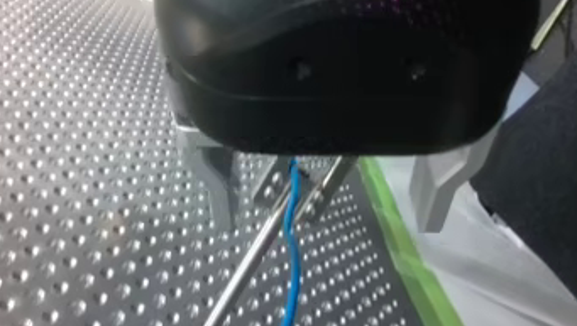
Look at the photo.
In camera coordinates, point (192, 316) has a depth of 29 cm.
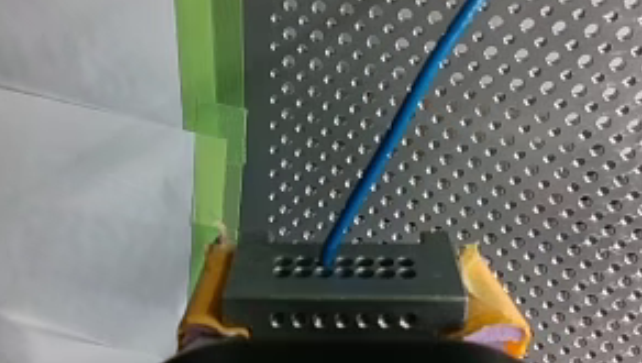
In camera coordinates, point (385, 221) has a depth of 51 cm.
